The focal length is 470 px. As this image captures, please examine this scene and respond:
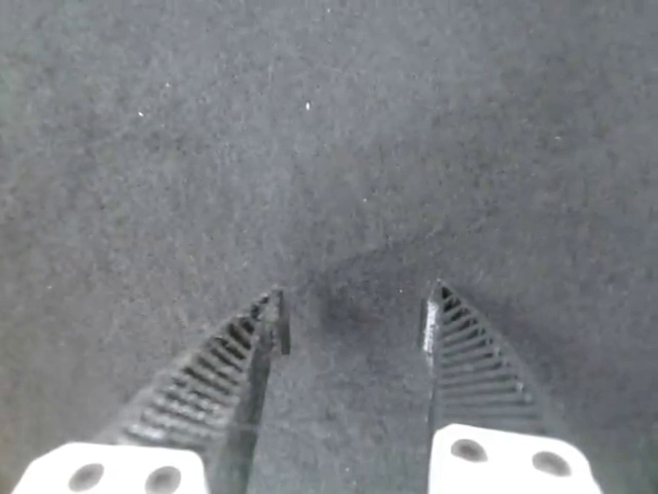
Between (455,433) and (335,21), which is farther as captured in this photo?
(335,21)

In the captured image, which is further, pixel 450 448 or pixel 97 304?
pixel 97 304

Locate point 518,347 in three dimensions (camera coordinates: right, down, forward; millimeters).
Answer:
(56, 31, 133)

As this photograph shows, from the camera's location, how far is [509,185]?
13.1cm

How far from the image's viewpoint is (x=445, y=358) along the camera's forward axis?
98 millimetres

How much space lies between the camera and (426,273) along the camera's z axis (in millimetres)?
134

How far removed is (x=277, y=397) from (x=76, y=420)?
0.204 ft

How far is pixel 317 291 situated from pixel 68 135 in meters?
0.09

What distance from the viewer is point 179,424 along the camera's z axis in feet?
0.27

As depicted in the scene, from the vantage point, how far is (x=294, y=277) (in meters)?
0.14

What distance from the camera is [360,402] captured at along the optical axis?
137 mm

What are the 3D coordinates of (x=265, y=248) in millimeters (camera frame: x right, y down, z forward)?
(-17, 3, 136)

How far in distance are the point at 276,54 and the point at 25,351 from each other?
11.6 cm

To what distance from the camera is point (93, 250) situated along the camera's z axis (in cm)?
13.9

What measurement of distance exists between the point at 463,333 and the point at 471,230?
38mm

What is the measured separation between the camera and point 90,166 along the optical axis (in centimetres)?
13.8

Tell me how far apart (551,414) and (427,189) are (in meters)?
0.07

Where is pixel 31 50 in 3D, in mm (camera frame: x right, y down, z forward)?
(-86, -55, 137)

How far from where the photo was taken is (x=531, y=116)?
0.13m

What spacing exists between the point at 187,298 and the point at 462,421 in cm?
8.6
